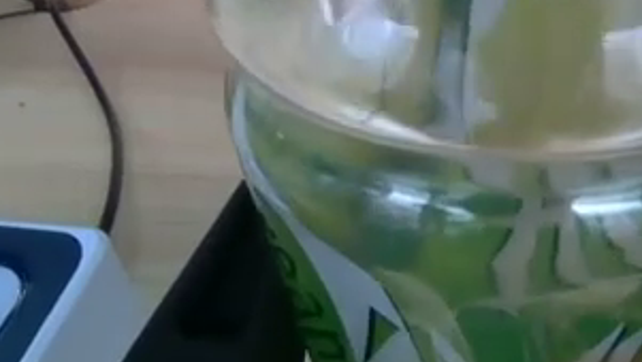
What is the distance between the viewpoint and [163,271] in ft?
0.933

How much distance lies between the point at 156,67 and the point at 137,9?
0.286ft

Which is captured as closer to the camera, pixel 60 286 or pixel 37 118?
pixel 60 286

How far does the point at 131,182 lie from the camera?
335 mm

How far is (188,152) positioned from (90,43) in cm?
14.9

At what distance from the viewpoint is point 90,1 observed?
505 mm

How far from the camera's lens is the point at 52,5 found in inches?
20.17

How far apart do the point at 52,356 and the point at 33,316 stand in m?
0.012

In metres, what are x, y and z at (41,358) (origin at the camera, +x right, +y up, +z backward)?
(-0.062, -0.040, -0.175)

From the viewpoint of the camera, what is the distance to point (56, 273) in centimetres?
19.2

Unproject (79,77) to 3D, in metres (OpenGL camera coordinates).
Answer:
(-0.133, 0.059, -0.421)

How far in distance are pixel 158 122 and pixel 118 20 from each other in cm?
13.9

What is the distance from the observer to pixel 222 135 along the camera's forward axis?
0.354m

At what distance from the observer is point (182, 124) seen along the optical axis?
1.208ft

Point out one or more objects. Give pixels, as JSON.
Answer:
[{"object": "bottle", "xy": [521, 196]}]

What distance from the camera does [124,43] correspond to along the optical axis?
1.469 ft
